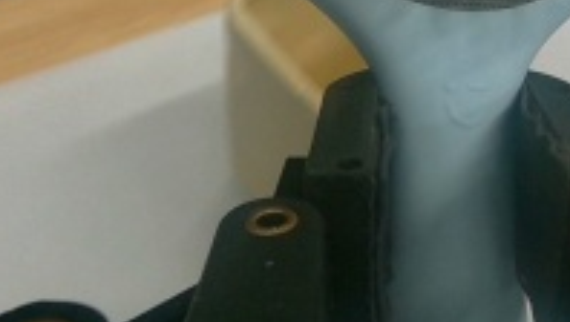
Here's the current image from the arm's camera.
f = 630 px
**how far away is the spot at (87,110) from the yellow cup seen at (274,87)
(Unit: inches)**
6.1 inches

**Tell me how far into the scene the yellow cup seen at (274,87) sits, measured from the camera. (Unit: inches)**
8.6 inches

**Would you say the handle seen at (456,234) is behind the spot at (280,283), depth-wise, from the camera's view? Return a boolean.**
True

